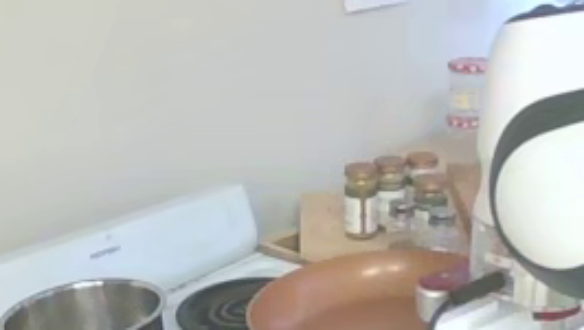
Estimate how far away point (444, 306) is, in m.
0.527
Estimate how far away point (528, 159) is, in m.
0.410
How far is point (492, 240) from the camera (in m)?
0.541
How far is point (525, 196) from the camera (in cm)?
41.1
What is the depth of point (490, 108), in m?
0.525
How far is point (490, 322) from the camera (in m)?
0.527
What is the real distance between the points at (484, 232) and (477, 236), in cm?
0.9
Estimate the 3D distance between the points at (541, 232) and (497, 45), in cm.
16.2
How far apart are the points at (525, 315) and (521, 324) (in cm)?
0.6
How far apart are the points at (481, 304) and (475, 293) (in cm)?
1.3
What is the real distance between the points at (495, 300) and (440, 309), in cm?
5.0
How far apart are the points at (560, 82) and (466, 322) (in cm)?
14.9
